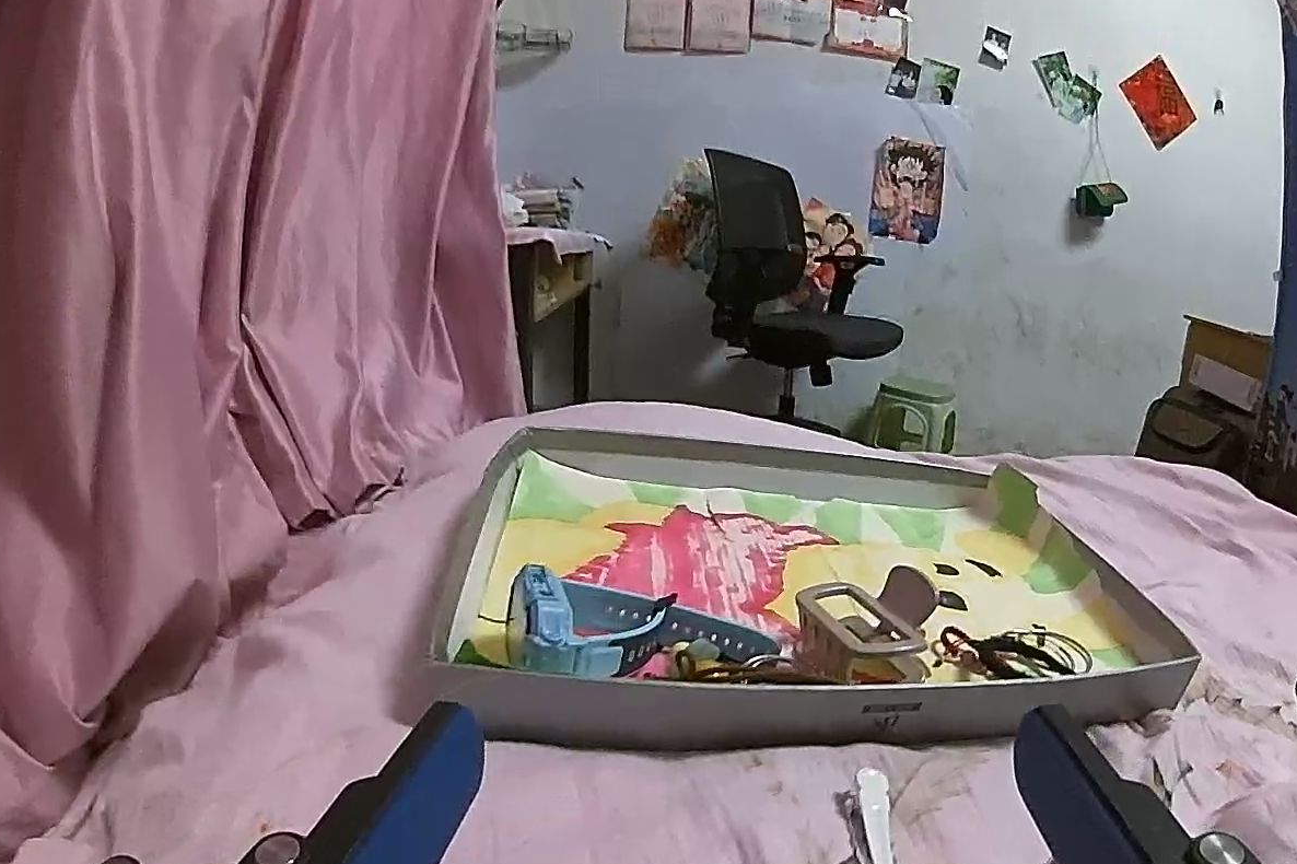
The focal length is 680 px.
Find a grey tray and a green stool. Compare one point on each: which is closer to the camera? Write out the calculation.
Grey tray: at (717, 724), depth ≈ 22.8 cm
Green stool: at (914, 407), depth ≈ 211.3 cm
Compare the depths: 22.8 < 211.3
Closer: grey tray
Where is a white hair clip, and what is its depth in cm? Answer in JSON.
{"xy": [876, 833], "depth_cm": 19.2}
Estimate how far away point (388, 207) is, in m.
0.85
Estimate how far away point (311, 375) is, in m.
0.69
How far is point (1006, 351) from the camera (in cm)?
234.6
